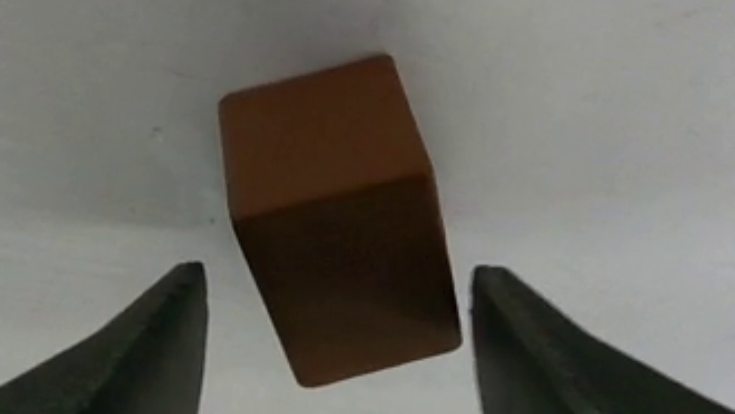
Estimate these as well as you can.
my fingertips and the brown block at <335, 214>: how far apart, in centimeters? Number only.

3.0

